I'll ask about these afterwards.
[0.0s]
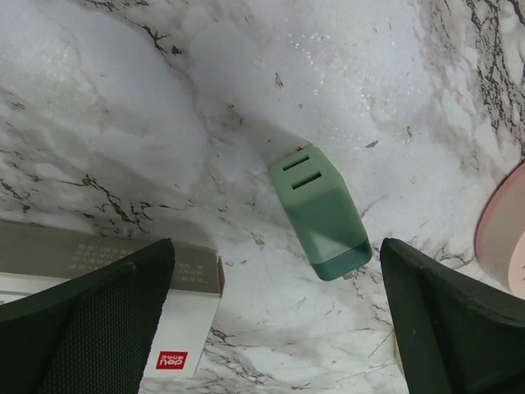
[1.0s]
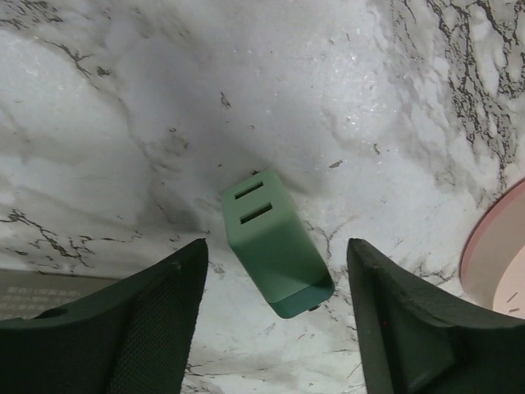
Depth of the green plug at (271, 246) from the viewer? around 121 mm
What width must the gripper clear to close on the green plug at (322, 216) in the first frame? around 25 mm
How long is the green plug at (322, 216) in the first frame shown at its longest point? around 57 mm
